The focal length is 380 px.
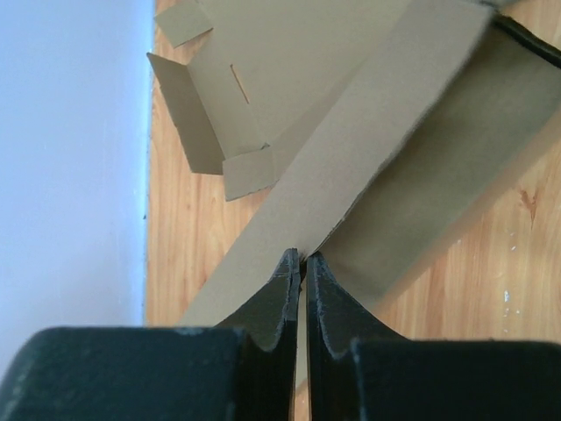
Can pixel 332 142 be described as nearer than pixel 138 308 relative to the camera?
Yes

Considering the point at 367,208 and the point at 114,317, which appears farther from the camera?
the point at 114,317

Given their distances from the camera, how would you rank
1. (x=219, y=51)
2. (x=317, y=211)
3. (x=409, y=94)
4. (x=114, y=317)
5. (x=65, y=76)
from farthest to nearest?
(x=114, y=317) > (x=65, y=76) > (x=219, y=51) > (x=317, y=211) > (x=409, y=94)

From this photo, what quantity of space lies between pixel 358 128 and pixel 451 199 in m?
0.044

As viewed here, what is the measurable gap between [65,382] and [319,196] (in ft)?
0.386

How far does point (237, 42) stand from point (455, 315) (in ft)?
1.250

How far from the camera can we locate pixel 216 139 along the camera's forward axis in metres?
0.479

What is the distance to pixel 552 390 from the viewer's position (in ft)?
0.094

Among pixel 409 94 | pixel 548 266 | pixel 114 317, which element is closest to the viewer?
pixel 409 94

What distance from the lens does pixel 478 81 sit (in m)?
0.125

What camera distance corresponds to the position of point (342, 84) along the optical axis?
14.40 inches

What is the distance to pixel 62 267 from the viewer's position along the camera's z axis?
1.768 feet

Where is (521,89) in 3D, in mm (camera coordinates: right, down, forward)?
(80, -40, 119)

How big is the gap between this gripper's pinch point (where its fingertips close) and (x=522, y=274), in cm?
21.6

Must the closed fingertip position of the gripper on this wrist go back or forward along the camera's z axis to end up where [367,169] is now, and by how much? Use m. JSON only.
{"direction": "back", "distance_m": 0.024}

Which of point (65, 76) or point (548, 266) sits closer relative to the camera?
point (548, 266)

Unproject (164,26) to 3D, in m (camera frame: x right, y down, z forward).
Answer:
(-0.145, -0.231, 0.486)

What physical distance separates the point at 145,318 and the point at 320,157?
1.763 feet

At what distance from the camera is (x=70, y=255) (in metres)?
0.545

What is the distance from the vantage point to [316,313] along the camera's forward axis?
0.285 feet

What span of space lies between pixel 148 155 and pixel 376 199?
50.7cm

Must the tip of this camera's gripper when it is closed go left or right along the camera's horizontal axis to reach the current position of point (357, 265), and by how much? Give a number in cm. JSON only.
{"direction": "right", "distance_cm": 2.3}

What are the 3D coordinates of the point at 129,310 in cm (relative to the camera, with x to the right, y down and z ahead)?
(-23.8, 15.8, 61.5)

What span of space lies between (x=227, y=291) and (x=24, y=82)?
468 mm

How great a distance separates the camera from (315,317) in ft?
0.281

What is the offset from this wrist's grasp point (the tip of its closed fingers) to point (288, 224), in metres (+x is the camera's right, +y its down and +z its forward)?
(-0.006, -0.013, 0.004)

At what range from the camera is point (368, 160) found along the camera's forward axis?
4.97 inches
